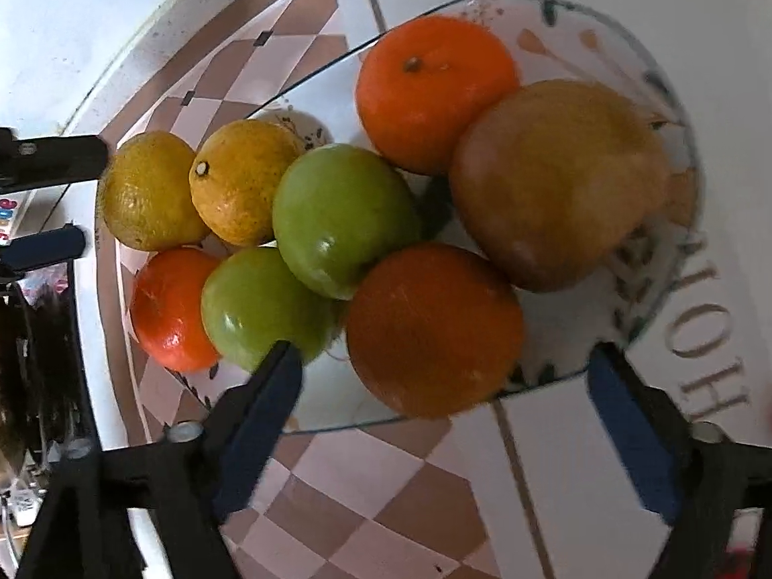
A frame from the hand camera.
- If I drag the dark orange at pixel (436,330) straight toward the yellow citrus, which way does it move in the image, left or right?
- Left
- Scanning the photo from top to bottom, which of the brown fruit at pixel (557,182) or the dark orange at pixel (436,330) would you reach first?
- The brown fruit
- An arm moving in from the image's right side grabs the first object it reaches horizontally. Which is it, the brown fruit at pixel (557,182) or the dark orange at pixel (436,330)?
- The brown fruit
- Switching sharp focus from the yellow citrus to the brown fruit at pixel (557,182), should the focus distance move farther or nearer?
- Nearer
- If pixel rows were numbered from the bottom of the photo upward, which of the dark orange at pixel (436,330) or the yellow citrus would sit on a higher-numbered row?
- The yellow citrus
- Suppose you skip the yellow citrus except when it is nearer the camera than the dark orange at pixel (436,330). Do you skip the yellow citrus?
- Yes
